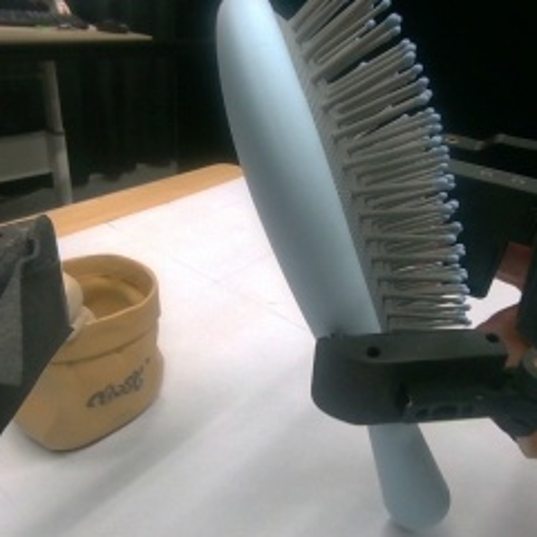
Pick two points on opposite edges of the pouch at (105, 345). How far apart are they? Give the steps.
Actual size: about 10.5 cm
Opposite edges: (74, 448), (132, 259)
Size in the image = sqrt((132 - 74)^2 + (448 - 259)^2) = 198 px
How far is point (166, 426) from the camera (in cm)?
27.7
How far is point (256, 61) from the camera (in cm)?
10.5
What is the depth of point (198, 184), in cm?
63.9
